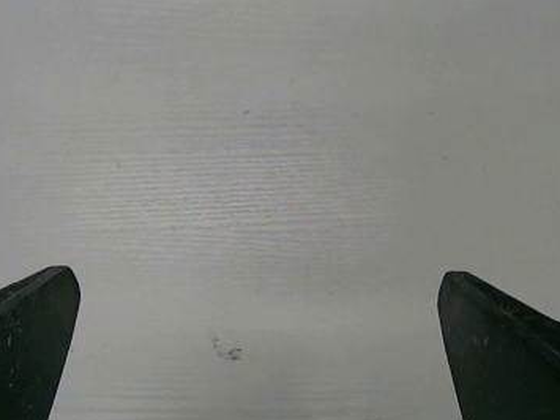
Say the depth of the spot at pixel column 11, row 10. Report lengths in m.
about 0.340 meters
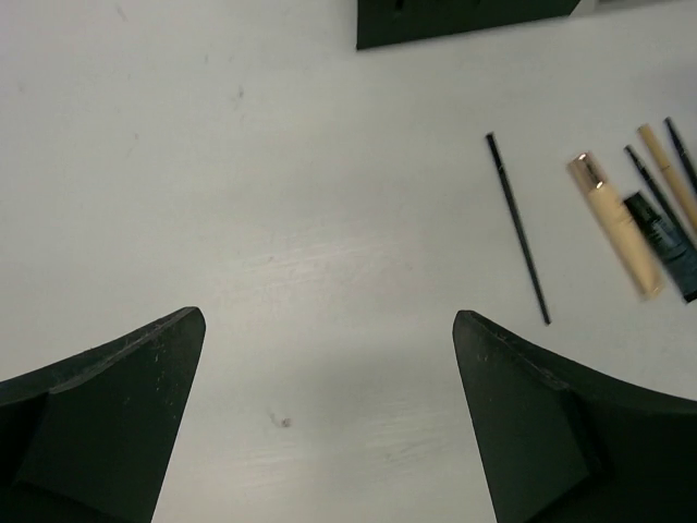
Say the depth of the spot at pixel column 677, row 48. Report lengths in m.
about 0.361 meters
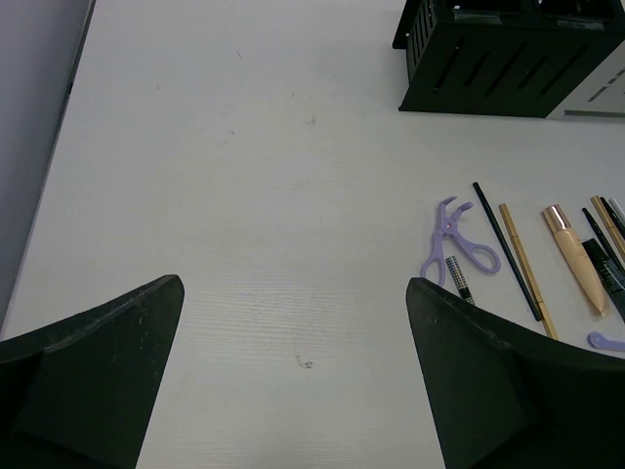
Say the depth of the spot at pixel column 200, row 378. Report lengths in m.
about 0.353 meters
